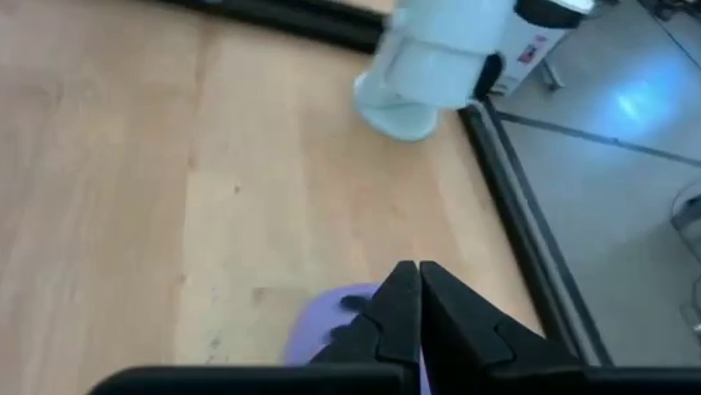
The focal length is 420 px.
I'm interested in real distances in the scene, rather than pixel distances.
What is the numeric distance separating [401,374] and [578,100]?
3.00 metres

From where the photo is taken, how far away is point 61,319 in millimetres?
244

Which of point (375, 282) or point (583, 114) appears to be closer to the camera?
point (375, 282)

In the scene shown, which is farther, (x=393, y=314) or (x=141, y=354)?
(x=141, y=354)

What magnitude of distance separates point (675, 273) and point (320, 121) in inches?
86.19

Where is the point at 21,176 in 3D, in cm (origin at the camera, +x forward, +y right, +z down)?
(28.5, -21.6, -1.3)

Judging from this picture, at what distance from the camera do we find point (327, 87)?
451mm

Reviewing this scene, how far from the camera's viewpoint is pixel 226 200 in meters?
0.33

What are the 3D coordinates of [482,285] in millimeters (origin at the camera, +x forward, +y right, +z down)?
(365, 118, 79)

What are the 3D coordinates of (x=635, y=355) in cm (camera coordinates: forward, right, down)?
(150.3, 108.7, 60.3)

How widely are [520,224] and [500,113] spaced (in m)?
1.93

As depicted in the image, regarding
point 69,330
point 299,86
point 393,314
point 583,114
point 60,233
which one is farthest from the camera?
point 583,114

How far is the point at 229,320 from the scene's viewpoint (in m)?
0.28

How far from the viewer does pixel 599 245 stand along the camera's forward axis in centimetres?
181.6

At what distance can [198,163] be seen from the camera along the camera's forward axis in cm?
33.9

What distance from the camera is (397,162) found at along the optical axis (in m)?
0.42

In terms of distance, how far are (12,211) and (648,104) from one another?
11.906ft

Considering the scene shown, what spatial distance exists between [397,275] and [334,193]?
0.28 metres

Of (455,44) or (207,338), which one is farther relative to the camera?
(455,44)

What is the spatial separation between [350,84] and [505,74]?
195.8cm

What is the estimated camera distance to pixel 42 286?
25.0 cm

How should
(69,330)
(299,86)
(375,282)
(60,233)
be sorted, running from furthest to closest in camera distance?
(299,86), (375,282), (60,233), (69,330)

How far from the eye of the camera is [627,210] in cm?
204.8
